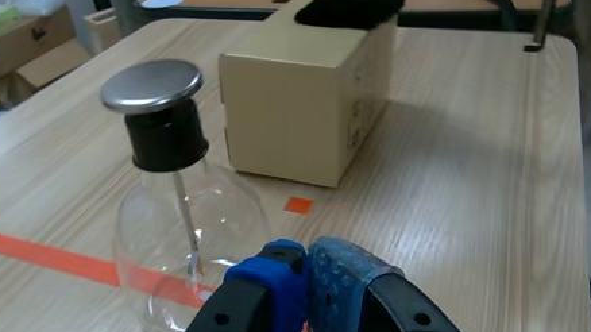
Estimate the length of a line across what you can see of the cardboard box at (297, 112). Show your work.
Actual size ≈ 12.3 cm
Opposite edges: (285, 177), (313, 27)
Apparent size = √((313 − 285)² + (177 − 27)²) = 153 px
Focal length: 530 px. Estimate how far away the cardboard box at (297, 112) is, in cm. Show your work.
Distance from the camera = focal length × actual size / apparent size = 530 × 12.3 / 153 = 42.6 cm
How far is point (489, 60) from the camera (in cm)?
60.6
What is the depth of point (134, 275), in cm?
29.6
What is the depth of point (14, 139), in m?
0.556
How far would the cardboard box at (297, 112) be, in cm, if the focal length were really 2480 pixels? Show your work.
Distance from the camera = focal length × actual size / apparent size = 2480 × 12.3 / 153 = 199.4 cm
